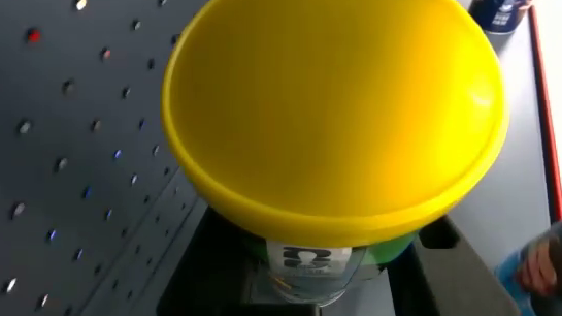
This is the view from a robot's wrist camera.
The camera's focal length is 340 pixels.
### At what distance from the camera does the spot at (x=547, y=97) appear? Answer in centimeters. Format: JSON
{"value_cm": 34.9}

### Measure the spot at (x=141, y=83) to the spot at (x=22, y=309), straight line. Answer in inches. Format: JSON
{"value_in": 5.5}

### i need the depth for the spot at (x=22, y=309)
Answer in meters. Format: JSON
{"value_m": 0.173}

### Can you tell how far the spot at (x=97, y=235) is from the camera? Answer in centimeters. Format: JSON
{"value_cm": 20.7}

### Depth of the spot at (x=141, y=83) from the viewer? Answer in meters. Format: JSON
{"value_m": 0.218}

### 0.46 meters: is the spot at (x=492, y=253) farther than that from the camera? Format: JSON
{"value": false}

